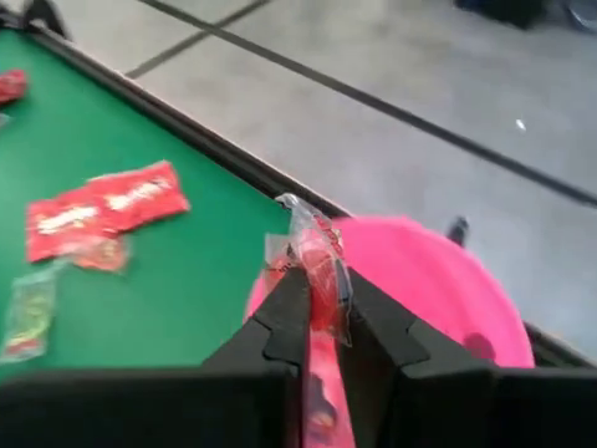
Before the grasp: does the shiny red candy packet located at (139, 193) fit within a 3.6cm grip aperture? Write 1 for yes and 0 for no.
=> 0
What distance is the shiny red candy packet located at (139, 193) from the camera at? [centimeters]
=> 39.9cm
